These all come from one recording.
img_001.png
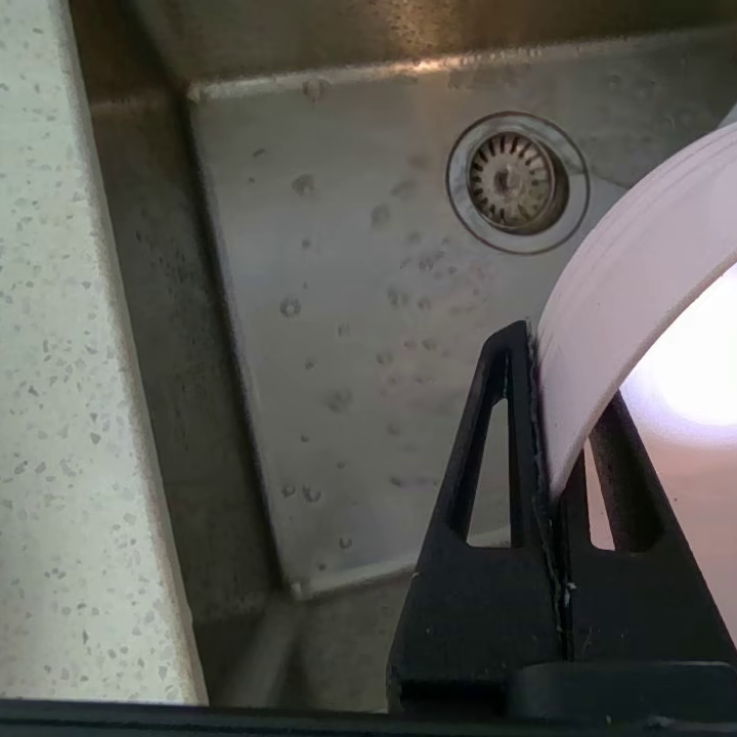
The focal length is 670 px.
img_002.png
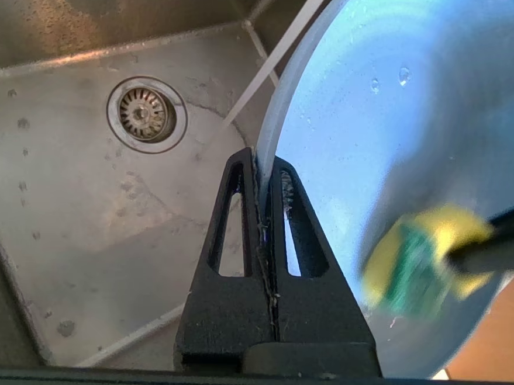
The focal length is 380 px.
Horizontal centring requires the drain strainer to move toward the right.
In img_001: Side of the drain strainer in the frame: right.
